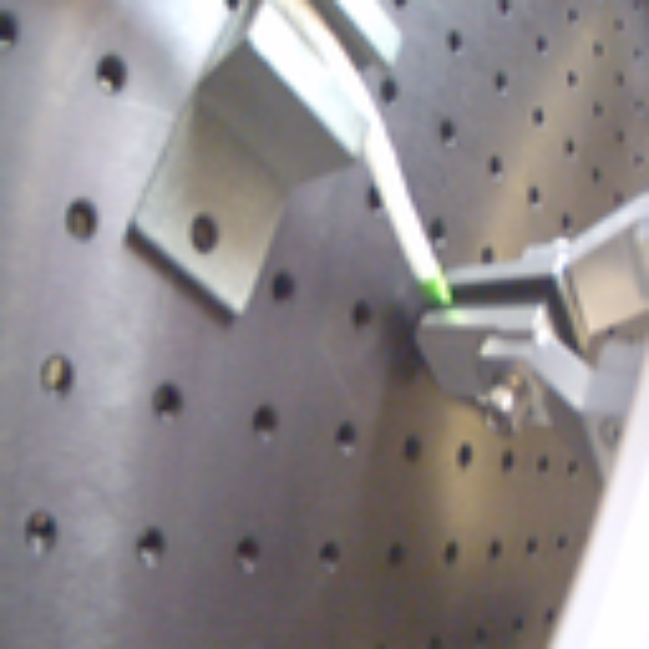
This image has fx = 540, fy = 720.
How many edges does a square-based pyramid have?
Eight edges
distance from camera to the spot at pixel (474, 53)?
It's 167 mm away.
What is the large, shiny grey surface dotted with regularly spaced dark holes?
It is a perforated metal board or tabletop.
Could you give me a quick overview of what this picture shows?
It is a slightly blurry, tilted close-up of a metal surface covered in rows of holes. A bent metal plate sits on it, and a thin, pale strip with a green tip runs down towards a forked metal part on the right. A plain white shape fills the lower right corner.
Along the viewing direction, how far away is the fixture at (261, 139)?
About 114 mm.
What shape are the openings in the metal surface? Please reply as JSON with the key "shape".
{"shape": "round"}
